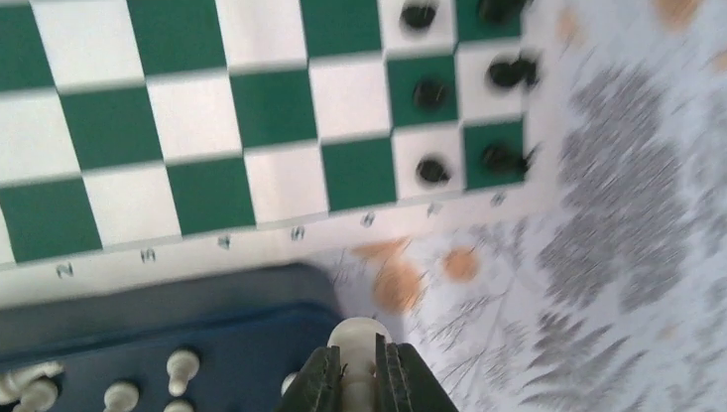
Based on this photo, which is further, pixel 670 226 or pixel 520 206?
pixel 670 226

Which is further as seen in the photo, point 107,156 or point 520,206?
point 520,206

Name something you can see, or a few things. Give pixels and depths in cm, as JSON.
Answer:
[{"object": "cream pawn", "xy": [360, 333], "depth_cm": 9.9}, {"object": "dark blue tray", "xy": [134, 308], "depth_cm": 18.3}]

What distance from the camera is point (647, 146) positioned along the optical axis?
0.249 m

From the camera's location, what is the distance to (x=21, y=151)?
18.6 cm

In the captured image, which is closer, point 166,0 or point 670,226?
point 166,0

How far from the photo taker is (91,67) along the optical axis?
0.605 ft

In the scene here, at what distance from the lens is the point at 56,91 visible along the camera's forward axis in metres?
0.184

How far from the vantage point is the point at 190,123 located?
0.646 ft

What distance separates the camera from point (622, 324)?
273 mm

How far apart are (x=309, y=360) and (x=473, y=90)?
0.584ft

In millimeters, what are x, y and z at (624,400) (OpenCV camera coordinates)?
(179, 133, 288)

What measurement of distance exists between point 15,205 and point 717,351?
0.431 meters

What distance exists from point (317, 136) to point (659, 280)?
23.5 cm

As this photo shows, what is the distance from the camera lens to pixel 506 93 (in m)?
0.224

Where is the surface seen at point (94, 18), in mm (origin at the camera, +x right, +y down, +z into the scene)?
(-115, -80, 181)

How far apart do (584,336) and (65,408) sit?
300 millimetres

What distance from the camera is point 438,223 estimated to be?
0.232 metres
